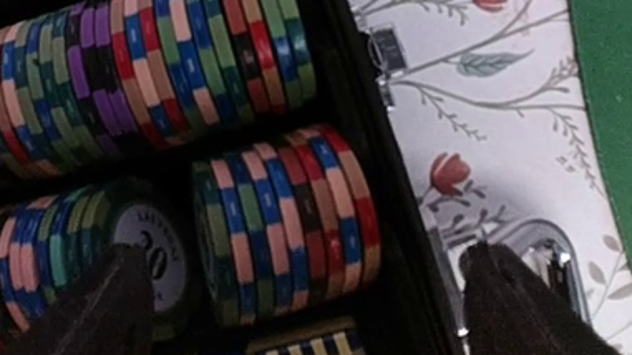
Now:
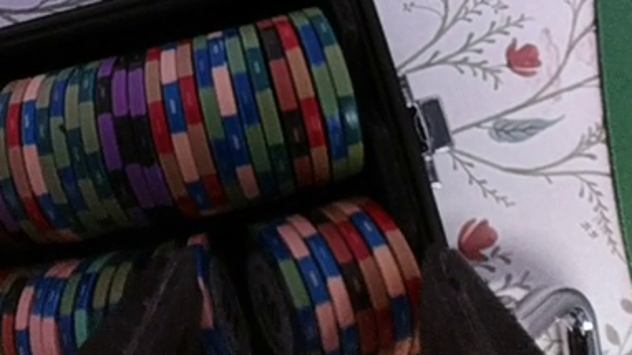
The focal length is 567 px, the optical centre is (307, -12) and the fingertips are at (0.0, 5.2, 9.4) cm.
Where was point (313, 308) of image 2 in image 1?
[265, 229]
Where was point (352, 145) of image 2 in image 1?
[302, 66]
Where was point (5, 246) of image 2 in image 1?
out of view
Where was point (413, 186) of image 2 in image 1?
[367, 108]
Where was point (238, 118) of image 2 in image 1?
[192, 43]
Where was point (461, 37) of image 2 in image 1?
out of view
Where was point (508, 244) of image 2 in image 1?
[481, 178]
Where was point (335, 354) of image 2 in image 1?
[286, 278]
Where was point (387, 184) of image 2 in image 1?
[338, 105]
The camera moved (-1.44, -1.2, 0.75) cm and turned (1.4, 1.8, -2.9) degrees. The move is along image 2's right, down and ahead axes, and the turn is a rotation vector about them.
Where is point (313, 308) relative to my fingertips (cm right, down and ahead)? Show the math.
Same point in image 1: (265, 229)
Lens distortion: large, but it has little effect on this depth
With the camera's turn undone = (265, 229) rotated by (-1.4, -1.8, 2.9) degrees = (234, 243)
Parallax in x = 234 - 313 = -79 px
Pixels from centre = 234 - 307 = -73 px
Depth = (focal length × move right - pixels from centre × move ahead) / parallax = (567 × (-1.44) - (-73) × 0.75) / (-79) = (-816.48 - (-54.75)) / (-79) = -761.73 / (-79) = 9.6 cm
Right of the camera ≈ 0.1 cm
Down from the camera ≈ 6.1 cm
From the fingertips = (right, down, depth) - fingertips = (0.1, 6.1, 9.6) - (0.0, 5.2, 9.4) = (0.1, 0.9, 0.2) cm
If I closed now, would that point be between the fingertips? yes
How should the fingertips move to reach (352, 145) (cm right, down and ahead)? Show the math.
Same point in image 1: (302, 66)
Lens distortion: small
With the camera's turn undone = (302, 66) rotated by (-1.4, -1.8, 2.9) degrees = (280, 79)
Parallax in x = 280 - 352 = -72 px
Pixels from centre = 280 - 307 = -27 px
Depth = (focal length × move right - pixels from centre × move ahead) / parallax = (567 × (-1.44) - (-27) × 0.75) / (-72) = (-816.48 - (-20.25)) / (-72) = -796.23 / (-72) = 11.1 cm
Right of the camera = (x - centre x) × depth / focal length = (352 - 307) × 11.1 / 567 = 0.9 cm
Down from the camera = (y - centre y) × depth / focal length = (145 - (-12)) × 11.1 / 567 = 3.1 cm
From the fingertips = (right, down, depth) - fingertips = (0.9, 3.1, 11.1) - (0.0, 5.2, 9.4) = (0.9, -2.1, 1.7) cm
If I closed now, would that point be between the fingertips? no
